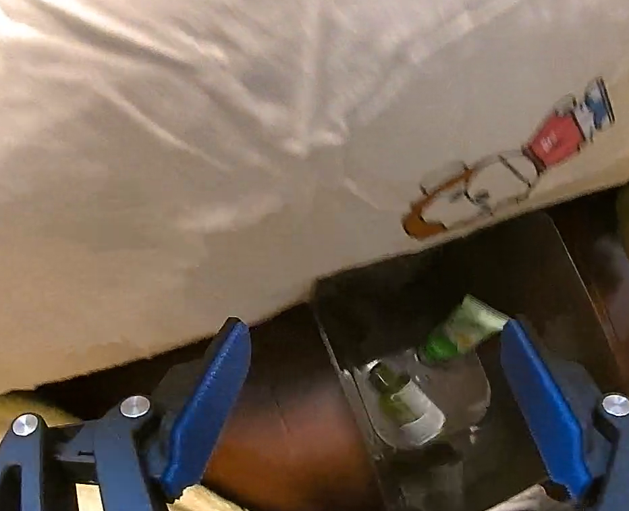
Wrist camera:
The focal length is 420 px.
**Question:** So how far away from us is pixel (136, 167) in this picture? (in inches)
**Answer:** Maybe 4.2 in.

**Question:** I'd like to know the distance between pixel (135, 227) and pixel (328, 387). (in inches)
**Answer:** About 14.2 in, straight-line.

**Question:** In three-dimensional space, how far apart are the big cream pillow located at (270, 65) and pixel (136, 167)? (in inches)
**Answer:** Looks like 1.8 in.

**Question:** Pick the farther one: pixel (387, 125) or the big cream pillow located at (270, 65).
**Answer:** My answer is pixel (387, 125).

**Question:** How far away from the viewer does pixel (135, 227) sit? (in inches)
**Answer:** I'd estimate 5.0 in.

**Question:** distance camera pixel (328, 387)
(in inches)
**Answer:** Maybe 17.5 in.

